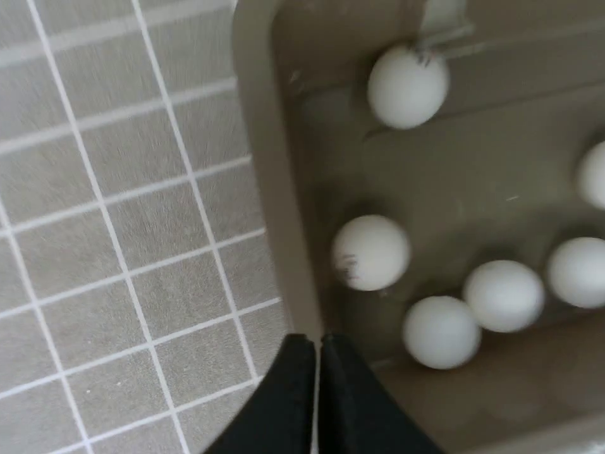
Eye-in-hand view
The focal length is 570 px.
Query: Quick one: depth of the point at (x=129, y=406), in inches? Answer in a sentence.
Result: The camera is 13.1 inches from the point at (x=129, y=406).
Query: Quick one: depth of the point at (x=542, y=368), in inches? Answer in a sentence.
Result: The camera is 12.7 inches from the point at (x=542, y=368).
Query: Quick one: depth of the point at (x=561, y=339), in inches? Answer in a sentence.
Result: The camera is 13.7 inches from the point at (x=561, y=339).
